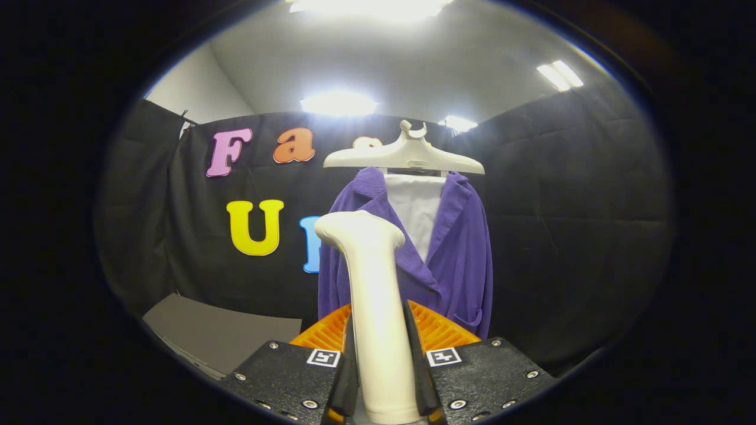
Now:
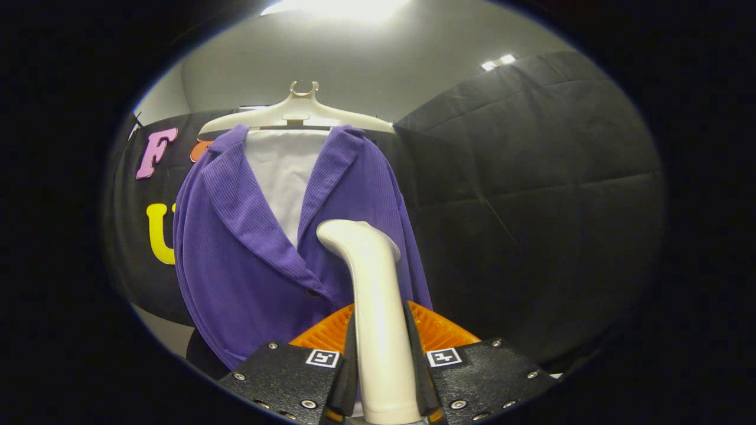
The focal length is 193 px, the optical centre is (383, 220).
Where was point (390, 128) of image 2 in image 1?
[481, 170]
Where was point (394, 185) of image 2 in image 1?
[484, 221]
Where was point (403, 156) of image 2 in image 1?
hidden
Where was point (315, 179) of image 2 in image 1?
[439, 220]
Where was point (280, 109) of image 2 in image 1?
[401, 152]
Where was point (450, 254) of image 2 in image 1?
[508, 259]
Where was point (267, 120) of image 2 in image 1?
[392, 162]
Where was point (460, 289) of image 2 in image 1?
[509, 289]
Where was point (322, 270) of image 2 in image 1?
[439, 277]
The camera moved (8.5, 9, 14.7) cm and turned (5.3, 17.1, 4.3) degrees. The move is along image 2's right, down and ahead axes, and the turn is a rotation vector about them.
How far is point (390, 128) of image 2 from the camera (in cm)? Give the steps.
In image 1: (481, 170)
Lens distortion: too large to triangulate
Estimated depth ≈ 34.4 cm
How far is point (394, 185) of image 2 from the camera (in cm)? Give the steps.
In image 1: (484, 221)
Lens distortion: too large to triangulate
Estimated depth ≈ 29.4 cm
